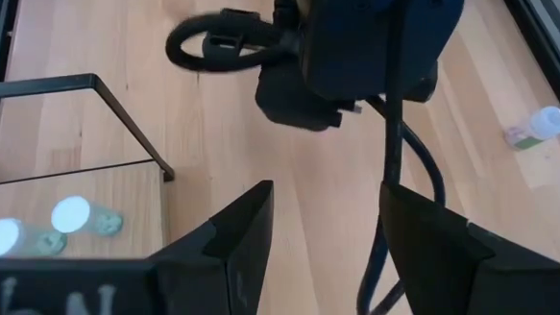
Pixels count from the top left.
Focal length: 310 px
If the photo is cropped starting at the upper edge, would the bottle located at column 547, row 123 be removed before the white cap located at column 71, row 210?
Yes.

If the white cap located at column 71, row 210 tows the bottle located at column 547, row 123 behind it, which way is the pair heading in the image, left or right?
Left.

Always grabbing the rightmost remaining item in view, which of the white cap located at column 71, row 210 or the bottle located at column 547, row 123 gets picked second?
The white cap.

Working up from the photo's lower edge, would the white cap located at column 71, row 210 be met sooner than the bottle located at column 547, row 123?
Yes.

Suppose a depth sensor read the white cap located at column 71, row 210 as exactly as far away as the bottle located at column 547, row 123, and the reading for the bottle located at column 547, row 123 was accurate. Was the reading for the white cap located at column 71, row 210 too high or too low?
Too high.

